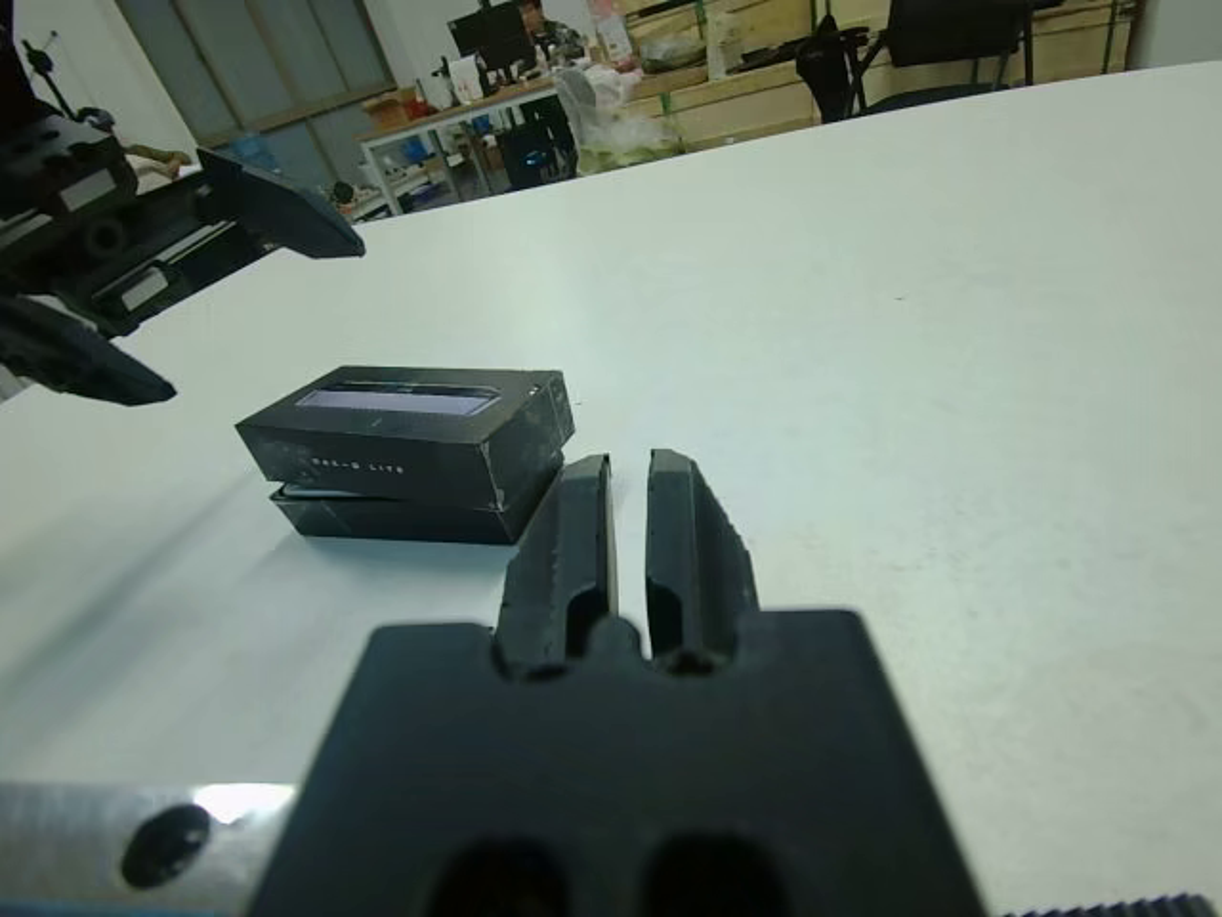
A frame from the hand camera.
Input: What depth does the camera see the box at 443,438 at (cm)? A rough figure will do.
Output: 18 cm, roughly.
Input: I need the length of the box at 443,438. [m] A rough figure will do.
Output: Around 0.12 m long.
